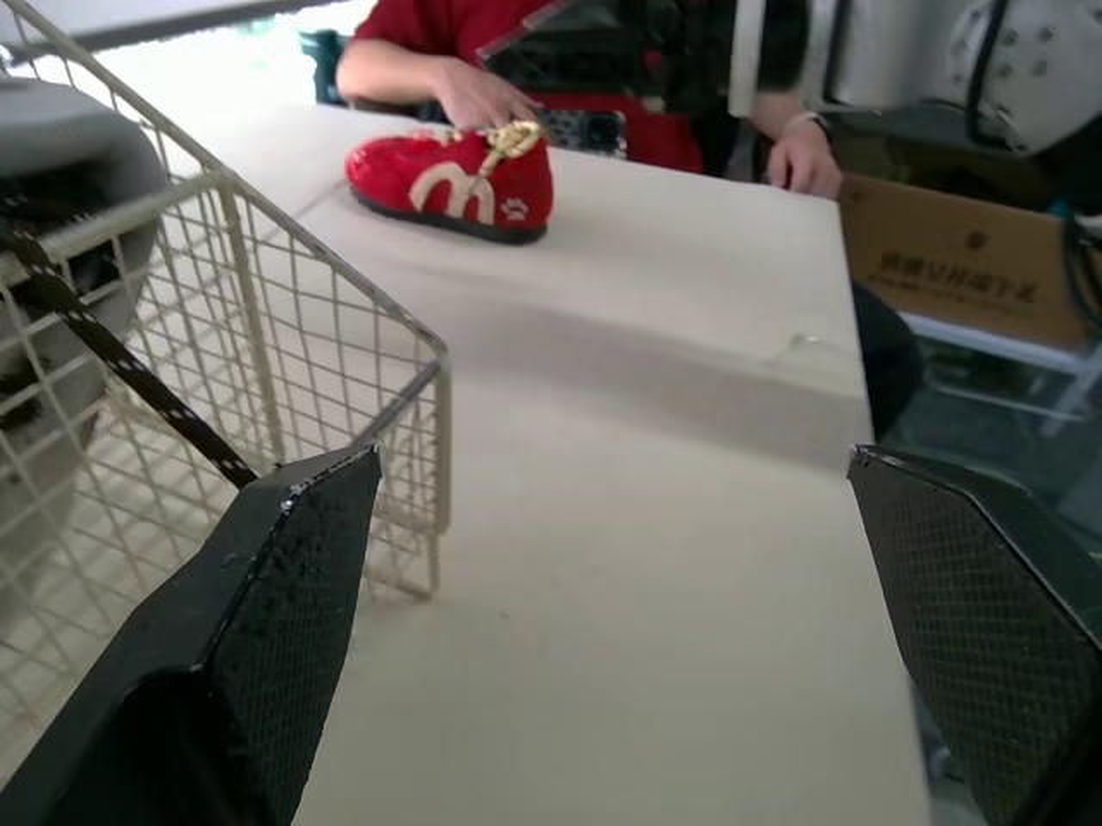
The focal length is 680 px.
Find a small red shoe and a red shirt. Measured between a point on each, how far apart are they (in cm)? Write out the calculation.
Small red shoe: pixel (479, 184), depth: about 44.5 cm
Red shirt: pixel (431, 33), depth: about 86.4 cm
Difference across the image: about 35.2 cm
Depth difference = 86.4 - 44.5 = 41.9 cm
Straight-line distance = sqrt(difference across the image^2 + depth difference^2) = sqrt(35.2^2 + 41.9^2) = 54.7 cm
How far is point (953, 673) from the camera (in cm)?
7.5
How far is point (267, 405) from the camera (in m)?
0.226
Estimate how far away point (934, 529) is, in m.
0.079
